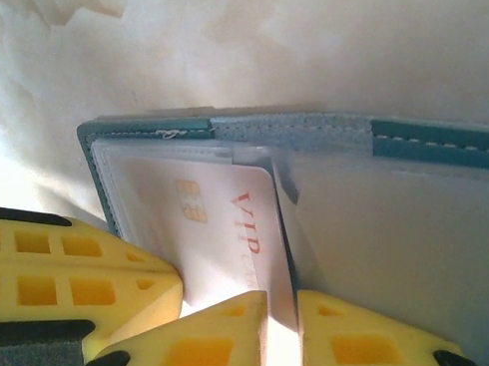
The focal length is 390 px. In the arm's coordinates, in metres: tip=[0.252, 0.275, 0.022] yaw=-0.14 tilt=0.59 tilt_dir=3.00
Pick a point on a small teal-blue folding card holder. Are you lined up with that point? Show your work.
Small teal-blue folding card holder: pixel (479, 146)
Spot straight below the gripper: (289, 300)
Offset right in the image ≈ 0.032 m
Offset up in the image ≈ 0.046 m
Image right, in the arm's axes = (cos(yaw), sin(yaw)) = (cos(-0.14), sin(-0.14)) = (0.990, -0.140)
Image up, in the arm's axes = (-sin(yaw), cos(yaw)) = (0.140, 0.990)
Move = offset right · image right + offset up · image up = 0.032 · (0.990, -0.140) + 0.046 · (0.140, 0.990) = (0.038, 0.041) m
New position = tip + move = (0.252, 0.275) + (0.038, 0.041) = (0.290, 0.316) m
Length of the move = √(0.038² + 0.041²) = 0.056 m
Lined up (within 0.02 m)? 0.056 ≥ 0.02, so no
